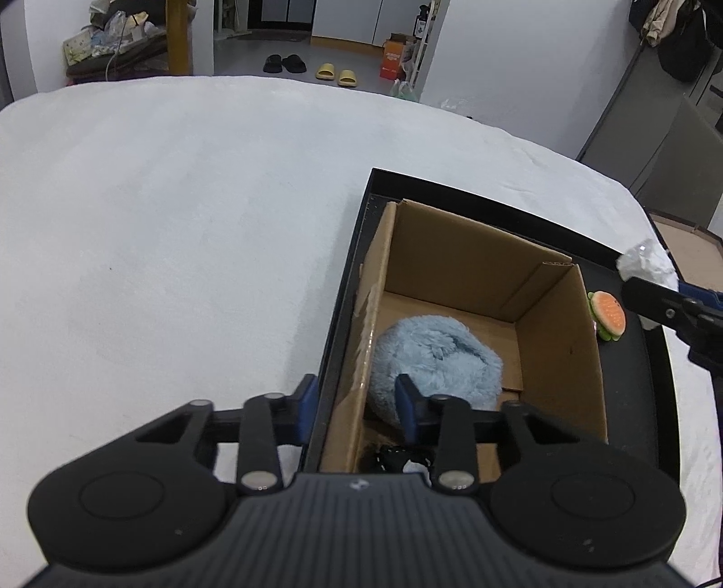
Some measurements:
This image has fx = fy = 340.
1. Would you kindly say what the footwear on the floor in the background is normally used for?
It is normally worn on the feet when walking around.
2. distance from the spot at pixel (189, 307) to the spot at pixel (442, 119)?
approximately 56.1 centimetres
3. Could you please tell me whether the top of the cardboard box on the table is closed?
No, the top of the box is open.
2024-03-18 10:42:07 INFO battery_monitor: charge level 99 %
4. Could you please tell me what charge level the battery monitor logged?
99 %
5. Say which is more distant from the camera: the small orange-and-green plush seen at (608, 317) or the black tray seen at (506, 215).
the black tray
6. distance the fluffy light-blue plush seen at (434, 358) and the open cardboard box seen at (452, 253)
approximately 8.8 centimetres
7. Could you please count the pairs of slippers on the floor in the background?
There are two pairs of slippers.
